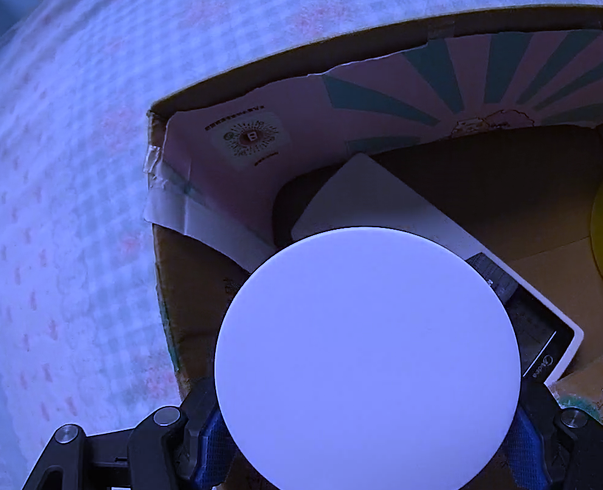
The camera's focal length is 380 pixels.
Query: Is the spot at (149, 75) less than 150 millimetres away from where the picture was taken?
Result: No
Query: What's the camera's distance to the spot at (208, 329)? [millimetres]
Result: 128
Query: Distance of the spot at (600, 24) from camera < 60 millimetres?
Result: No
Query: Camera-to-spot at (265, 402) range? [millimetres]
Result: 80
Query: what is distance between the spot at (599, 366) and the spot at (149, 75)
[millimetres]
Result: 364
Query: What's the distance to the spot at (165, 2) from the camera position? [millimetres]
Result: 287
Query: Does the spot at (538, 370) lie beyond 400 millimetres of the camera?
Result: No
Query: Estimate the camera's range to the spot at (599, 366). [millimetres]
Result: 135
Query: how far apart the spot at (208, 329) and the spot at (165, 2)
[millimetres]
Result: 320
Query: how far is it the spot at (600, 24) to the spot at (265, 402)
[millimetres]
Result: 183
